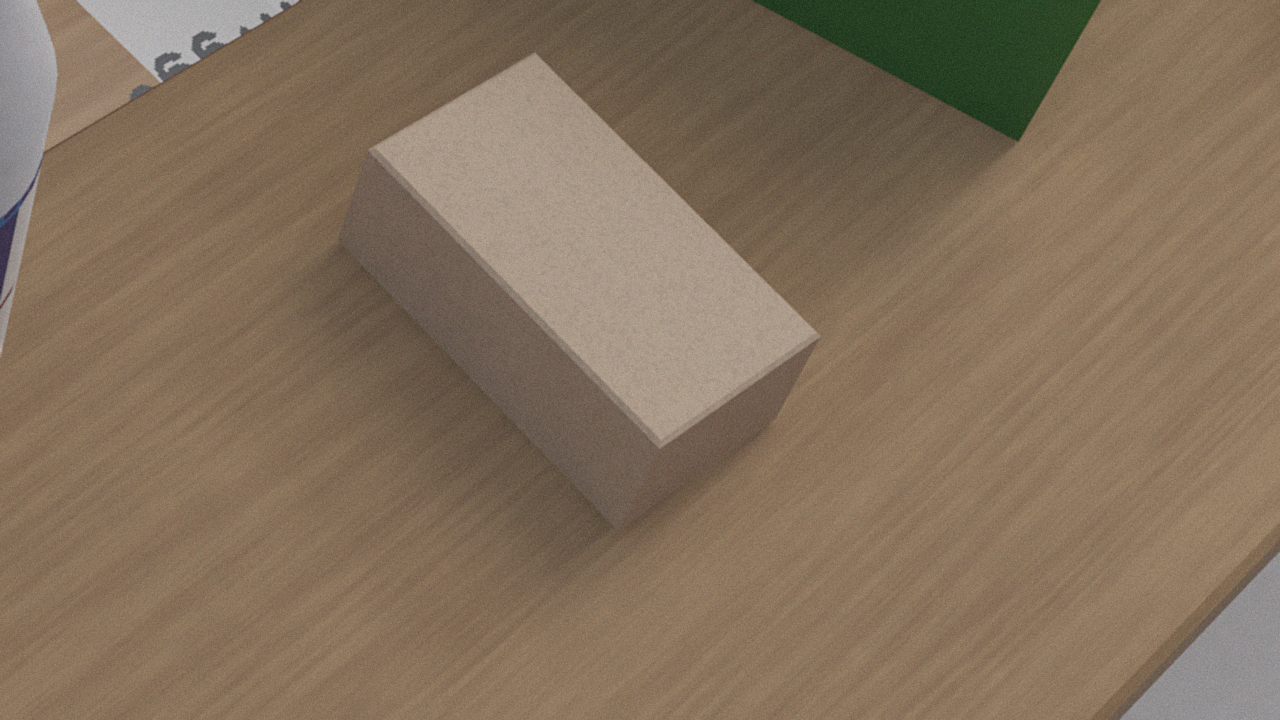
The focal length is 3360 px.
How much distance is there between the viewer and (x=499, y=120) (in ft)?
1.80

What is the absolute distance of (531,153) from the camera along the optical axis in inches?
21.48

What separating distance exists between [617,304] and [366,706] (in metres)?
0.08

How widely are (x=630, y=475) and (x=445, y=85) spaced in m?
0.09

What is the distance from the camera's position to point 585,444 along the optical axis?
1.751 feet

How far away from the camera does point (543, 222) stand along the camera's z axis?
0.54m

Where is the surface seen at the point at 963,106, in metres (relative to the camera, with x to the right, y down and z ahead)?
(0.059, -0.046, 0.611)

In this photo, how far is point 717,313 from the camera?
1.762 ft

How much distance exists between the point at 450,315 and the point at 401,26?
0.226 feet

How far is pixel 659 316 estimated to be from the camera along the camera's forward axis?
53.4 centimetres

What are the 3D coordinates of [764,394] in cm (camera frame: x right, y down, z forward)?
(2.0, 0.6, 54.3)

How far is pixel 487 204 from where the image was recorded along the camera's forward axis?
537mm

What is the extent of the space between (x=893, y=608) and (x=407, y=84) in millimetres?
125

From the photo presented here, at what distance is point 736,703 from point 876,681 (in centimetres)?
2.5

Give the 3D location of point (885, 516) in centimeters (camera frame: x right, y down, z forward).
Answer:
(4.1, 2.6, 55.6)

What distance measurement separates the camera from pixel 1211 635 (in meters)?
1.41

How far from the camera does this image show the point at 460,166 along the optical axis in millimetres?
540

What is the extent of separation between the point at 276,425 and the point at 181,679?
0.05m
